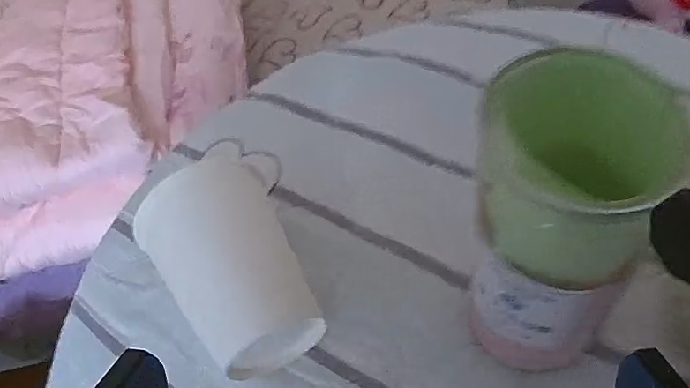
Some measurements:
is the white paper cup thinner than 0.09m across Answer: yes
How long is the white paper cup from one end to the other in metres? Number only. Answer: 0.10
